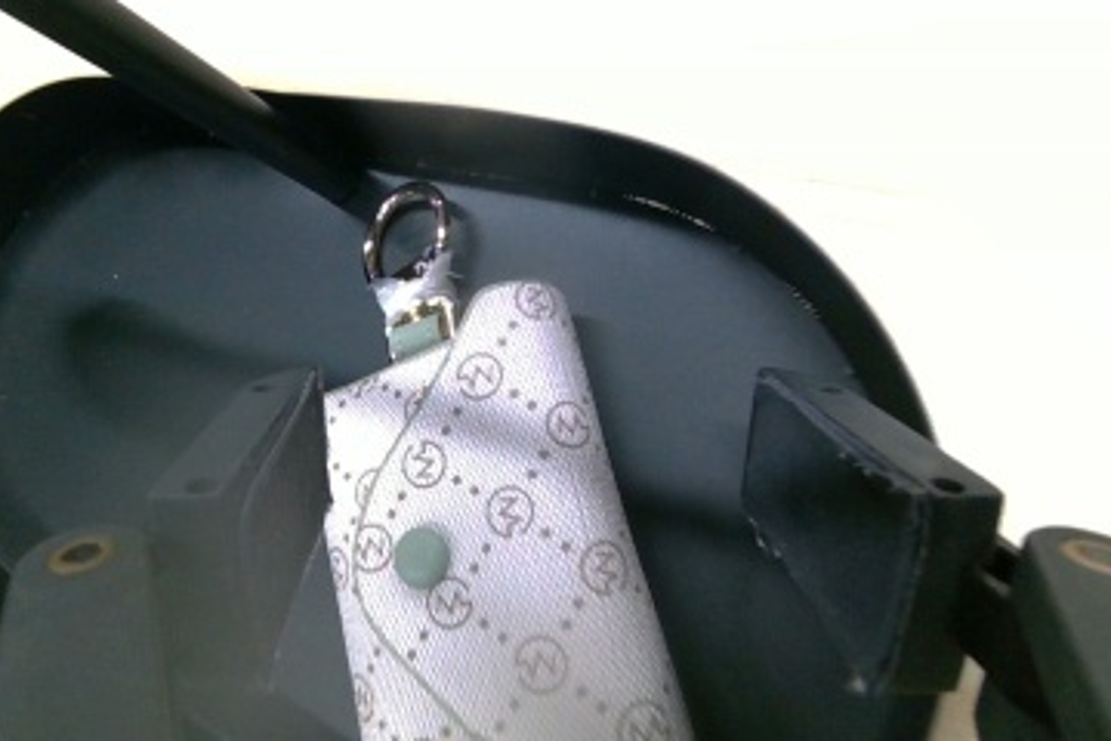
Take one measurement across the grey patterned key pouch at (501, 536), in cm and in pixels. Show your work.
Real span ~ 5.5 cm
Opposite edges: (337, 584), (619, 503)
Span in pixels = sqrt((619 - 337)**2 + (584 - 503)**2) = 293 px
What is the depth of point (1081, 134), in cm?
11.3
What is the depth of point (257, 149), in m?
0.15
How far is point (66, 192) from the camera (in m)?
0.23
